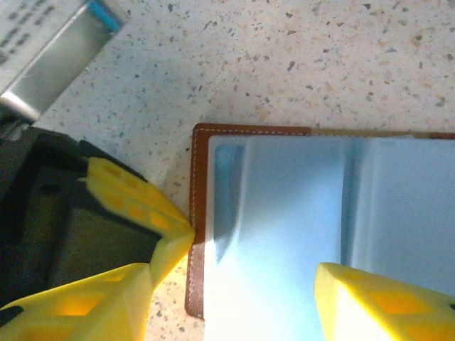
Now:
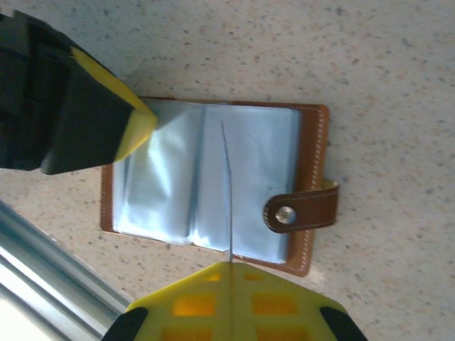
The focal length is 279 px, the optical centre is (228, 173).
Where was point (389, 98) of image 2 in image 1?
out of view
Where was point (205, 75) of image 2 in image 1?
[322, 76]
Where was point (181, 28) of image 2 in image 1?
[281, 11]
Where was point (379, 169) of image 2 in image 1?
out of view
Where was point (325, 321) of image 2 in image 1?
on the gripper
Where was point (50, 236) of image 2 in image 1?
hidden
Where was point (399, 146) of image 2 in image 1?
out of view
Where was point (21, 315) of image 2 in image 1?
out of view
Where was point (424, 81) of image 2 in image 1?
out of view
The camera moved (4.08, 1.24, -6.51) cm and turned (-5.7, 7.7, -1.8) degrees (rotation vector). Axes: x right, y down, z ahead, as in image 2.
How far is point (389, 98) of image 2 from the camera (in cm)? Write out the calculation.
Same point in image 1: out of view, so can't triangulate
Estimated depth ~ 15.6 cm
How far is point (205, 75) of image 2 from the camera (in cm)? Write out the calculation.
Same point in image 1: (322, 76)
Lens distortion: small
Corrected for the turn = (322, 76) rotated by (5.7, -7.7, 1.8) degrees = (288, 50)
Shift in x = 288 - 205 = 83 px
Pixels from centre = 288 - 228 = 60 px
Depth = (focal length * move right - pixels from centre * move ahead) / shift = (279 * 4.08 - 60 * (-6.51)) / 83 = (1138.32 - (-390.6)) / 83 = 1528.92 / 83 = 18.4 cm
